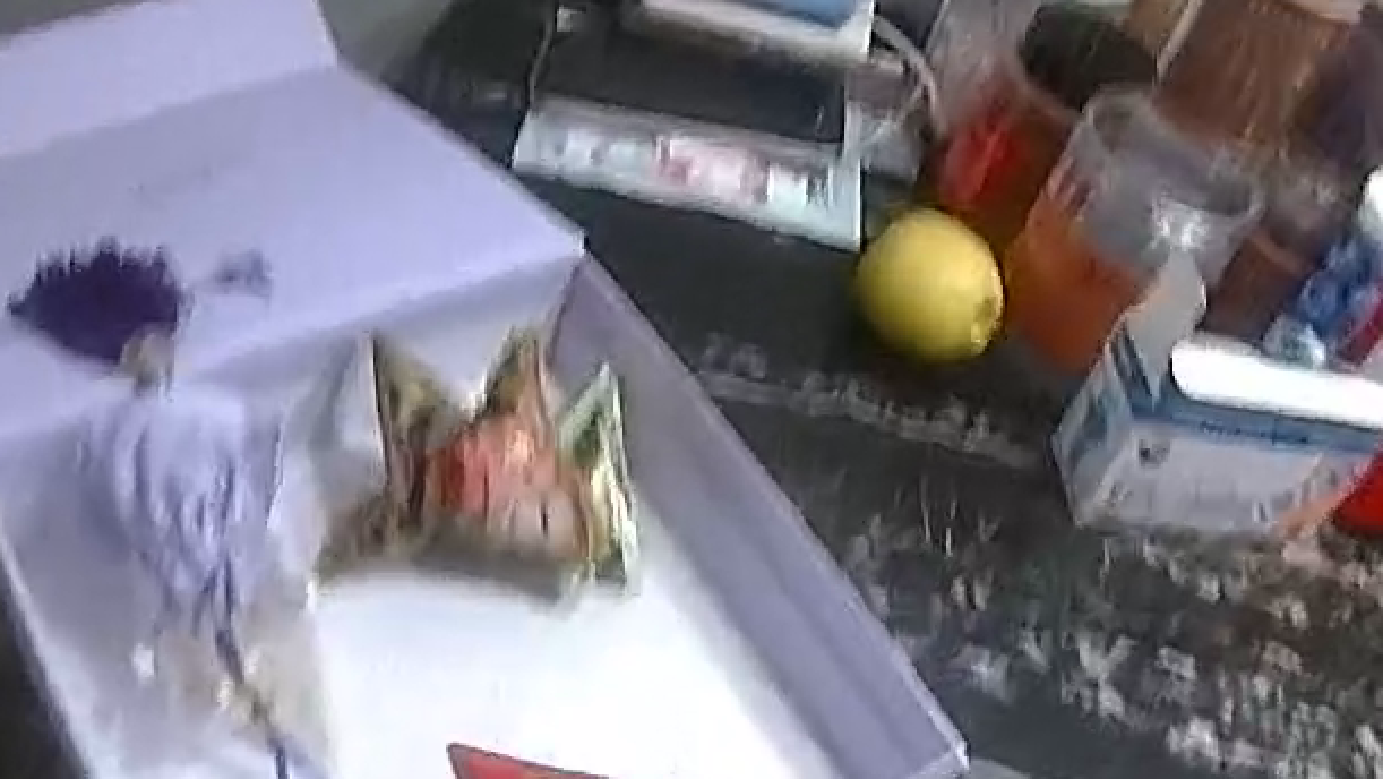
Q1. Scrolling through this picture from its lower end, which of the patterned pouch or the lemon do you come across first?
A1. the patterned pouch

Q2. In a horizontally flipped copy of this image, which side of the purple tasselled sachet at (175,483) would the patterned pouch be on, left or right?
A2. left

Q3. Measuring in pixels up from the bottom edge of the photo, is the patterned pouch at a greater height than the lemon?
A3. no

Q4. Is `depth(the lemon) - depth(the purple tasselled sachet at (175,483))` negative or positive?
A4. positive

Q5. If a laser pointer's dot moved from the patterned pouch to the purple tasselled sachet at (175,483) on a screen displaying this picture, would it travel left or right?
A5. left

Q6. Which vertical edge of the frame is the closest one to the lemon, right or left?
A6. right

